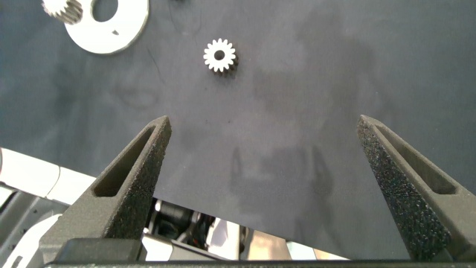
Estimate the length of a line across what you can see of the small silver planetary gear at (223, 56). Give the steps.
True size ≈ 4.3 cm
Opposite edges: (204, 56), (237, 56)
Size in pixels = 237 - 204 = 33 px
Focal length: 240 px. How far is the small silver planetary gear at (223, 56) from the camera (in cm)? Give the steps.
Depth = focal length · true size / size in pixels = 240 · 4.3 / 33 = 31.3 cm
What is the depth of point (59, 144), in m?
0.37
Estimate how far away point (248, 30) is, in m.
0.33
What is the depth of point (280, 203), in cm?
31.3
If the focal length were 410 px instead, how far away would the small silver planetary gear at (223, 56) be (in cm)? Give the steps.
Depth = focal length · true size / size in pixels = 410 · 4.3 / 33 = 53.4 cm
